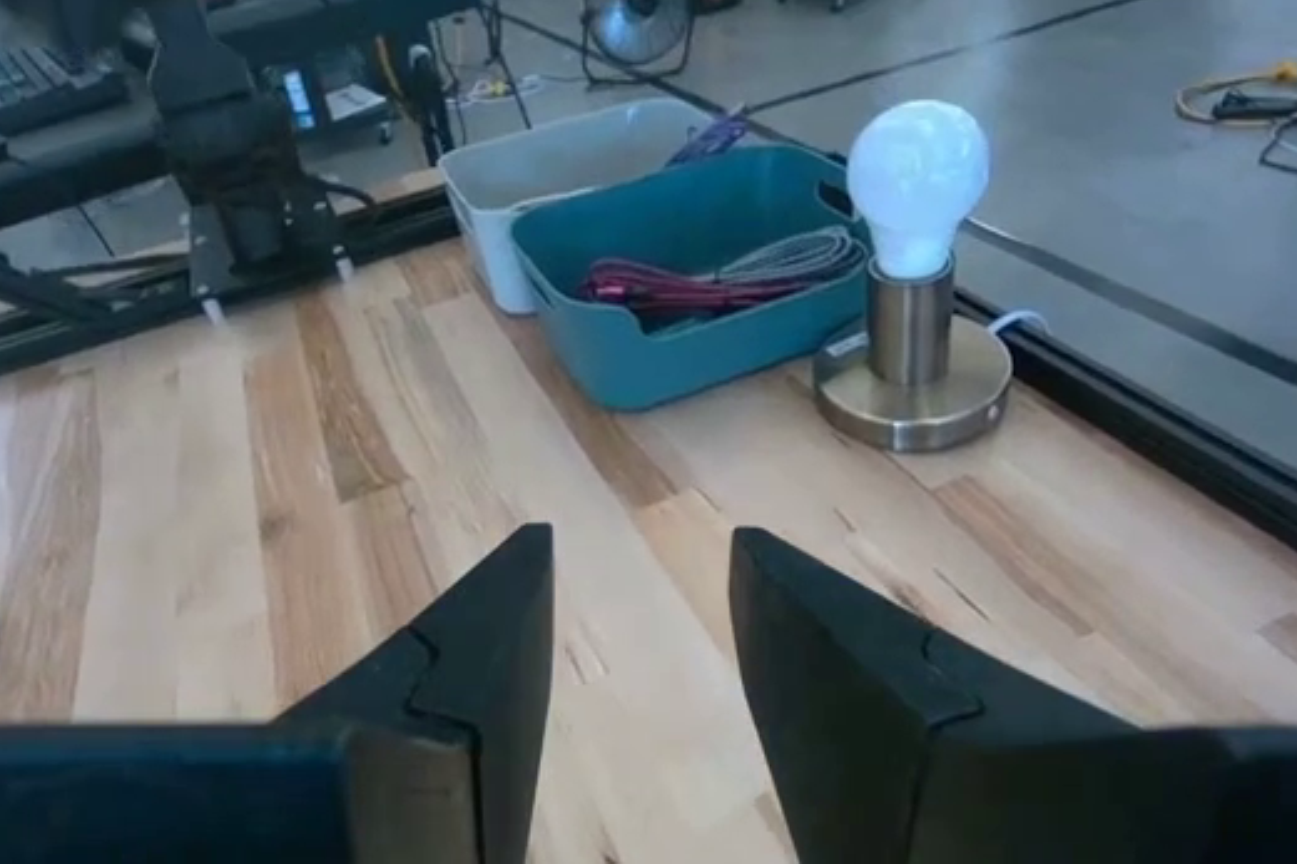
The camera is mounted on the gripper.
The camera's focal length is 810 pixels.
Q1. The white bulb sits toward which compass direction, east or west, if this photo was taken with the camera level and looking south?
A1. West.

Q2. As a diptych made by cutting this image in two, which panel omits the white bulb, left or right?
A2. Left.

